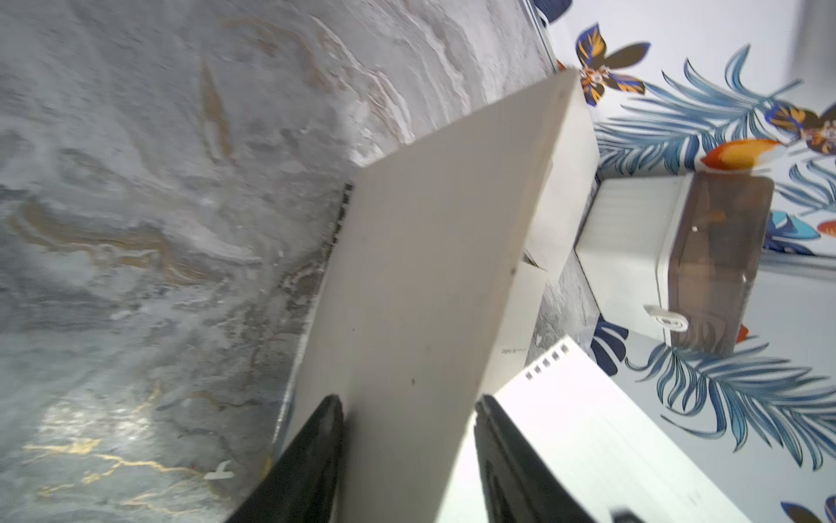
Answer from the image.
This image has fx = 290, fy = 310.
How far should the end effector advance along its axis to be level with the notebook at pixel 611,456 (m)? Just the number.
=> 0.076
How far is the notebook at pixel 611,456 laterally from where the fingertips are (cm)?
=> right: 16.0
